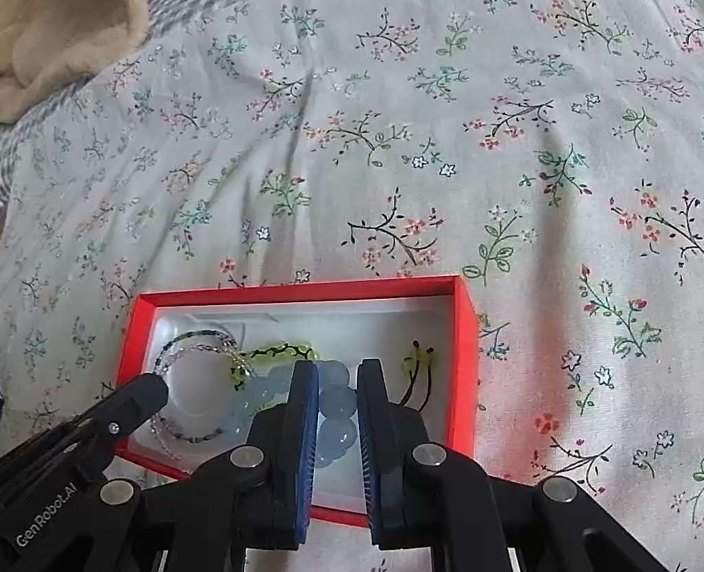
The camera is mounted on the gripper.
Give a pixel on a floral bedspread, and its distance along the optical axis in m.
column 525, row 131, 0.229 m

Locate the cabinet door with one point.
no cabinet door in this image

